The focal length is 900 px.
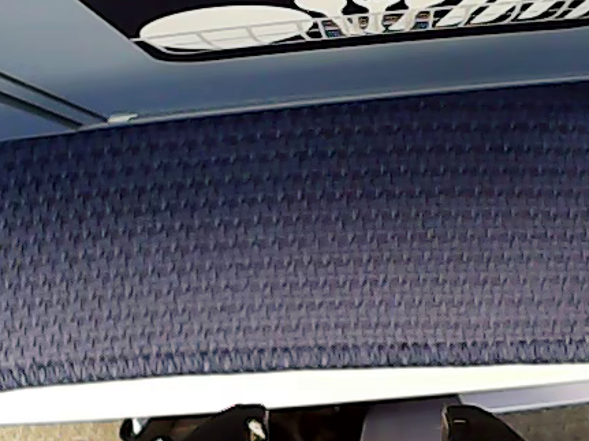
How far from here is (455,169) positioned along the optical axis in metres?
0.233

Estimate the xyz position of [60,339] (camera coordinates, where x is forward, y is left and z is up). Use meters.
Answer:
(0.247, 0.064, -0.033)

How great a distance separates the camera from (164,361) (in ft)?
0.806

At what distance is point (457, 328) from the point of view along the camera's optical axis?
237 millimetres

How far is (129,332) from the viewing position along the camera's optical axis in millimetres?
245

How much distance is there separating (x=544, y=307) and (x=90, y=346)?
124 millimetres

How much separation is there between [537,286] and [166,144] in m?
0.105

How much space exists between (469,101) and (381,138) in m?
0.025

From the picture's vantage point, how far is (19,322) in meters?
0.248

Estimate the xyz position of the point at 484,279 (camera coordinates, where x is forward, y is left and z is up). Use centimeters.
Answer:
(23.5, -5.0, -1.6)

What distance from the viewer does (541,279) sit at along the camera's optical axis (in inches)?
9.21

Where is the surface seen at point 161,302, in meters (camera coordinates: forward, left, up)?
(0.243, 0.036, -0.022)

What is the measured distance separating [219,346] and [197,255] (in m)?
0.025

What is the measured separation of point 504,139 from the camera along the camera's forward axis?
231mm

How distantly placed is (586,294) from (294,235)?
0.080 m

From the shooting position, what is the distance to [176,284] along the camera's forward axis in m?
0.242

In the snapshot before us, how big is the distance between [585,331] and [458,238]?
1.70 inches

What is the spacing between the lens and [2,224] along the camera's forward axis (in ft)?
0.804
